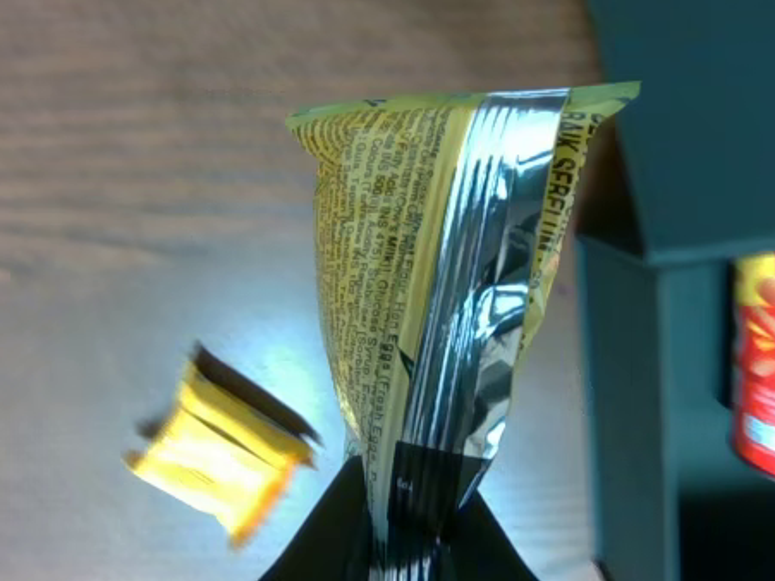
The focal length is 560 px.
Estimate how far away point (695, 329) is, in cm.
26.6
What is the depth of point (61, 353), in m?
0.27
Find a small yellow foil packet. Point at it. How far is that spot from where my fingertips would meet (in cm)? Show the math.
Where the fingertips would meet: pixel (393, 483), depth ≈ 9.5 cm
Small yellow foil packet: pixel (225, 454), depth ≈ 25.3 cm
Ahead = object depth - fingertip depth = 25.3 - 9.5 = 15.8 cm
Right of the fingertips ≈ -7.8 cm
Down from the fingertips ≈ 4.3 cm
Total distance = √(ahead² + right² + down²) = √(15.8² + (-7.8)² + 4.3²) = 18.1 cm
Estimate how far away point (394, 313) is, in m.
0.08
